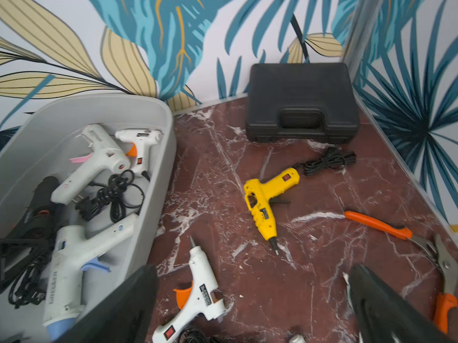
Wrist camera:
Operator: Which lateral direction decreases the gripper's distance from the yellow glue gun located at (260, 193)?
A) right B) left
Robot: A
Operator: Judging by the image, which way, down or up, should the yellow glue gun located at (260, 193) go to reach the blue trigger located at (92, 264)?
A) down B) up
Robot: A
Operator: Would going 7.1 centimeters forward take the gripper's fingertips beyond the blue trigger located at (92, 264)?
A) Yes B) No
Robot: B
